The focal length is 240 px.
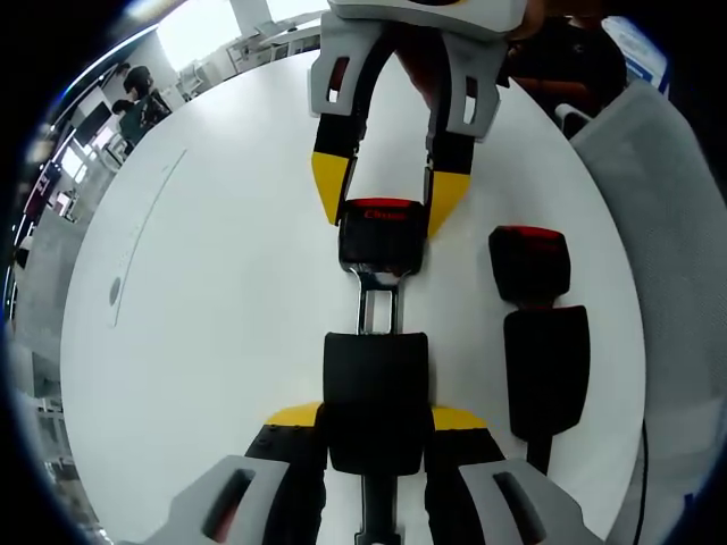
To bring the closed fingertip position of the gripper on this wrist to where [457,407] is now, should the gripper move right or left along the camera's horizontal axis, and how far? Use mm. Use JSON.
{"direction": "right", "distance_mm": 46}

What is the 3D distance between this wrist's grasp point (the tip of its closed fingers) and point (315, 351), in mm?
51

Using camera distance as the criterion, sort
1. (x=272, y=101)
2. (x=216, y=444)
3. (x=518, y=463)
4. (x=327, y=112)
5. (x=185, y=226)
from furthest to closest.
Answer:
(x=272, y=101) → (x=185, y=226) → (x=216, y=444) → (x=327, y=112) → (x=518, y=463)

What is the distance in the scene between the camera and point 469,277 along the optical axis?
0.148m

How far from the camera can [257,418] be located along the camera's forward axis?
12.9cm

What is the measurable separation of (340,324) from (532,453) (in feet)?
0.480

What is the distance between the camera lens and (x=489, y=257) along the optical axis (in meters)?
0.152

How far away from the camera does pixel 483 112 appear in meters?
0.091

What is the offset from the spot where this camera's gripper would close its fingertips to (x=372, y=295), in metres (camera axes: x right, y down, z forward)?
(-0.004, -0.055, 0.034)

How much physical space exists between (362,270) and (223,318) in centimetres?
11.1

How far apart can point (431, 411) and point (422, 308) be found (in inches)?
2.59

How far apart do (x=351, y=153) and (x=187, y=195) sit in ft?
0.741

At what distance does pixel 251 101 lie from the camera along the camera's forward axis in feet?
0.882

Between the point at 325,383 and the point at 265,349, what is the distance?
0.062 meters

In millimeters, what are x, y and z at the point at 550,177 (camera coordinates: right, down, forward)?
(178, -113, 174)

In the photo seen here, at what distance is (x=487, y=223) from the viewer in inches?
6.31

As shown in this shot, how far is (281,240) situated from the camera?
168mm

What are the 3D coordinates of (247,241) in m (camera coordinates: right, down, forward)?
(-0.101, -0.039, 0.171)

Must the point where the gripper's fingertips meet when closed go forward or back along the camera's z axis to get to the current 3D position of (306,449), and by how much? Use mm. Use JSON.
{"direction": "back", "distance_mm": 49}

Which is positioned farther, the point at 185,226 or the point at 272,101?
the point at 272,101

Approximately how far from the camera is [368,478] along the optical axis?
0.092m

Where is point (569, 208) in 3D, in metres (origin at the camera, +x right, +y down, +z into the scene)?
(0.185, -0.077, 0.162)

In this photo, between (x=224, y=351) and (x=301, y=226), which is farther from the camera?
(x=301, y=226)

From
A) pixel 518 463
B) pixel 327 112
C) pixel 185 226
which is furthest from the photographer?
pixel 185 226

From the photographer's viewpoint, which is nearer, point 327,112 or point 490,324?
point 327,112

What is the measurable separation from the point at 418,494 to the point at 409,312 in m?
0.119

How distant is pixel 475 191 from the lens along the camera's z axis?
0.170 metres
